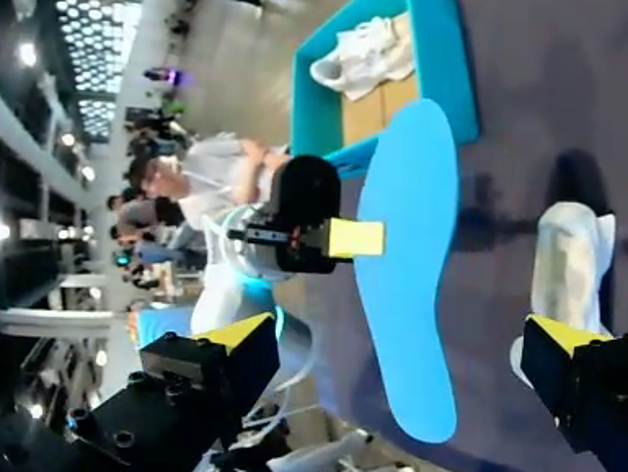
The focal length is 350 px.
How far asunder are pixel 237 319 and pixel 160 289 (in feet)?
16.431

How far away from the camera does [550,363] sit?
0.081m

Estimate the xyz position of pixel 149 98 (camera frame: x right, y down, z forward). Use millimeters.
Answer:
(-3603, -2630, 6196)

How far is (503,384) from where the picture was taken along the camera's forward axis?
45.6cm

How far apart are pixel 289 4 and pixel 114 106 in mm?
4879

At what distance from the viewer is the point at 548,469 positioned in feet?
1.210

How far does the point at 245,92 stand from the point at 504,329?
3.934 meters

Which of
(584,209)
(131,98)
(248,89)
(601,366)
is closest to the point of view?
(601,366)

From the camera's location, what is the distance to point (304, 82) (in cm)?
73.3

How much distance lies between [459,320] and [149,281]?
5.412 meters

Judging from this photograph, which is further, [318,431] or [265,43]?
[265,43]

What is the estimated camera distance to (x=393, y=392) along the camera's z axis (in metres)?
0.247

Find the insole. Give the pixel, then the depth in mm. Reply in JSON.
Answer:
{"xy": [411, 268], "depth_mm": 208}

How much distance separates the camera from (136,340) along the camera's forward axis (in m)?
2.971

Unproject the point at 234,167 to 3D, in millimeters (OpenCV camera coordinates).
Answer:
(-416, -333, 1697)

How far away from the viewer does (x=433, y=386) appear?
21.4 centimetres

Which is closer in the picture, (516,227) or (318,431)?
(516,227)

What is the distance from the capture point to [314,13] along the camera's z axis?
2512mm
